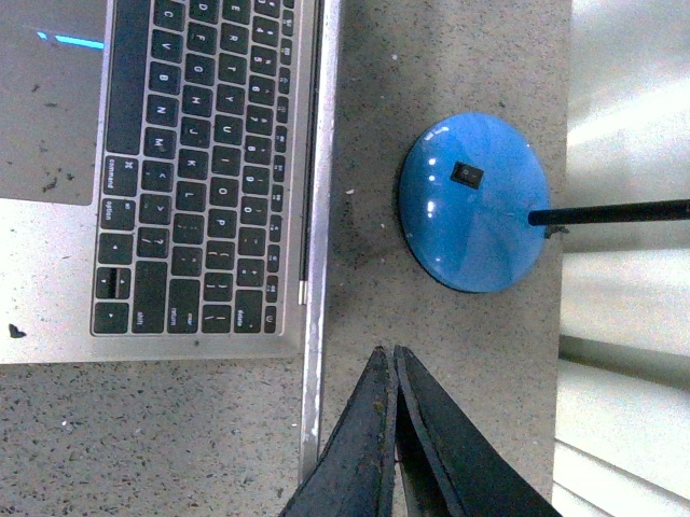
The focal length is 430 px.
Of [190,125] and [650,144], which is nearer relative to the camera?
[190,125]

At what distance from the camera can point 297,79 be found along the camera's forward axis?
0.28 m

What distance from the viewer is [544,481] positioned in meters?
0.37

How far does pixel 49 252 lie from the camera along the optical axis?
0.22 metres

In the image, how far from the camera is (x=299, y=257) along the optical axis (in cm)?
27.6

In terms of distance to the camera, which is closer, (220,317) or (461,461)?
(461,461)

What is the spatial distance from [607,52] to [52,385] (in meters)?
0.50

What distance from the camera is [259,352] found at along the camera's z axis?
0.27 metres

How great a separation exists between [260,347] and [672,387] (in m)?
0.30

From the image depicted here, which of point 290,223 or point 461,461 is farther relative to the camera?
point 290,223

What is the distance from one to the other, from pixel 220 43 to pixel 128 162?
9.1 cm

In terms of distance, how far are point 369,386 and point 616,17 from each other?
447 mm

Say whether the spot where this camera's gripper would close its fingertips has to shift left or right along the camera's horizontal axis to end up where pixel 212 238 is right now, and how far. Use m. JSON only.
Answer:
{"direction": "left", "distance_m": 0.087}

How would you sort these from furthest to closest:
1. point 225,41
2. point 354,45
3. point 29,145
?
1. point 354,45
2. point 225,41
3. point 29,145

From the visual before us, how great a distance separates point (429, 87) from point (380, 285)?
0.513 feet

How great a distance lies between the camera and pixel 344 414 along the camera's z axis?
0.247 feet

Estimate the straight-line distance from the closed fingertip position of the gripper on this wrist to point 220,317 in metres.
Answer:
0.18

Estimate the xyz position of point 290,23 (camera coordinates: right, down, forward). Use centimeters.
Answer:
(-3.6, -15.6, 27.6)

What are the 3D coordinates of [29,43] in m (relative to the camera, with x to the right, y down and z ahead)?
(-0.165, -0.115, 0.222)

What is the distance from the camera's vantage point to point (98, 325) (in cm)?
23.1

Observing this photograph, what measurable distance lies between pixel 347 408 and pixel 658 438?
0.32 metres

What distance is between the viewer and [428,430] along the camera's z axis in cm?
7.2

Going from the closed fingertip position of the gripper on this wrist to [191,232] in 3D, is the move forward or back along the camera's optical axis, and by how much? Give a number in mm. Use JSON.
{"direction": "forward", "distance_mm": 150}

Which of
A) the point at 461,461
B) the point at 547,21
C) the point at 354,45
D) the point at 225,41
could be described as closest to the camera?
the point at 461,461

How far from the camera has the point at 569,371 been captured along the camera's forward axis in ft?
1.25

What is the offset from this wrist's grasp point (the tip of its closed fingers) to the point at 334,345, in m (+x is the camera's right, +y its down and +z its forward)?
(-0.015, 0.033, 0.193)

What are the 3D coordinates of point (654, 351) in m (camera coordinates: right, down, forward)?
(0.232, 0.066, 0.319)
